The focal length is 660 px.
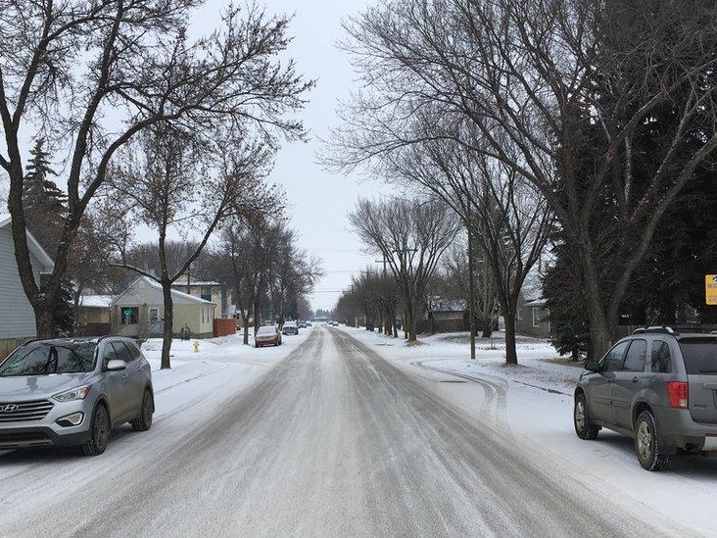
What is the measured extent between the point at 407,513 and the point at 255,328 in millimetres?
45778

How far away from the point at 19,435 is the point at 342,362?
21045 millimetres

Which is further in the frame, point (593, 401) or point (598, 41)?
point (598, 41)

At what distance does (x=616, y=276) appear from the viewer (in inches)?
726

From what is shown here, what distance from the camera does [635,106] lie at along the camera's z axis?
18.1 m

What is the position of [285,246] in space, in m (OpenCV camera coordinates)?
(-7.11, -2.19, 64.11)

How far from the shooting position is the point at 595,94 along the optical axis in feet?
56.4

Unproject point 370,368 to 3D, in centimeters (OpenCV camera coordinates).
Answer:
(46, 375, 2480)

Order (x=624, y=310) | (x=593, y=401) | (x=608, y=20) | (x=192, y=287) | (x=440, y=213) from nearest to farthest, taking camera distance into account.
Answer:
1. (x=593, y=401)
2. (x=608, y=20)
3. (x=624, y=310)
4. (x=440, y=213)
5. (x=192, y=287)

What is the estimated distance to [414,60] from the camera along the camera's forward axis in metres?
15.4

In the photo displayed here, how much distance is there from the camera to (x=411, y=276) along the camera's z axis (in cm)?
4983

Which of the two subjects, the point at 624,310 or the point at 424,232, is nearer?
the point at 624,310

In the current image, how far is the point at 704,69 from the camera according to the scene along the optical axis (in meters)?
14.1

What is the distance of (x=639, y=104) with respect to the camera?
1770 cm

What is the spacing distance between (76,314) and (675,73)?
30124 mm

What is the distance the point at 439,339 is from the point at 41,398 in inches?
1873

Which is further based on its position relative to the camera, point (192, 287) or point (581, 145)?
point (192, 287)

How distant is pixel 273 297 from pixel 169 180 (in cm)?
5481

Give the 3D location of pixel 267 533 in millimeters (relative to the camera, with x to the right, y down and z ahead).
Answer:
(-735, 2143, 5339)

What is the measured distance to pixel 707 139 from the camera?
16308mm

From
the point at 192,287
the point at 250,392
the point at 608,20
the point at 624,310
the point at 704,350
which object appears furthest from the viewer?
the point at 192,287

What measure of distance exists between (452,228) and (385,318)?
30.5 metres

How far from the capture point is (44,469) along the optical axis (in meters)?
7.99
